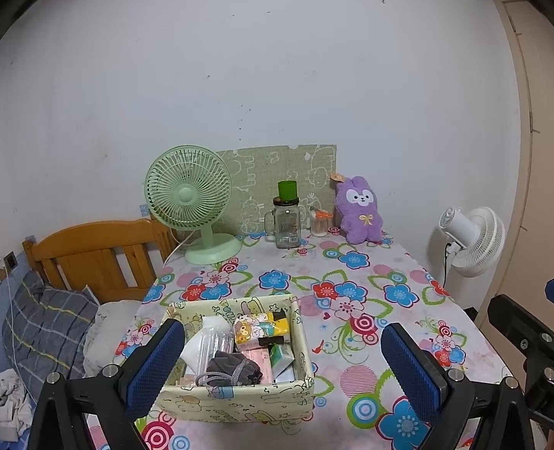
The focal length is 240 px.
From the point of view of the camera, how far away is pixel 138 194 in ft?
2.377

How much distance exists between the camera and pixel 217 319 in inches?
12.17

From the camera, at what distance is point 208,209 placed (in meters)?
0.555

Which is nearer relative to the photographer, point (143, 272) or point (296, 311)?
point (296, 311)

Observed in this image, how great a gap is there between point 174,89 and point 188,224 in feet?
1.494

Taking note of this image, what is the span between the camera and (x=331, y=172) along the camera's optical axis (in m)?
0.757

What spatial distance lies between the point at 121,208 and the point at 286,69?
0.733 metres

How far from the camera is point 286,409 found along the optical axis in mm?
210

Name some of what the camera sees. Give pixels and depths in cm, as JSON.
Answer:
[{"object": "worktop", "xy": [387, 315], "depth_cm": 39.1}]

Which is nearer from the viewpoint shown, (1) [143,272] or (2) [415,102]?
(2) [415,102]

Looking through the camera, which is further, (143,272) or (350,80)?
(143,272)

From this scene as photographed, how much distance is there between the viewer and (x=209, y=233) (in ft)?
2.207

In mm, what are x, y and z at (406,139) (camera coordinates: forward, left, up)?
(723, -456, 320)

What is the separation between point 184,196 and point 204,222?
0.311ft

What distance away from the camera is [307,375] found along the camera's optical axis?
202 mm

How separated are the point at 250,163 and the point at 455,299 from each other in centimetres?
128.6

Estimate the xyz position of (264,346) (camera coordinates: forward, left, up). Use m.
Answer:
(0.293, 0.018, -0.165)

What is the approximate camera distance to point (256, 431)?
213 millimetres
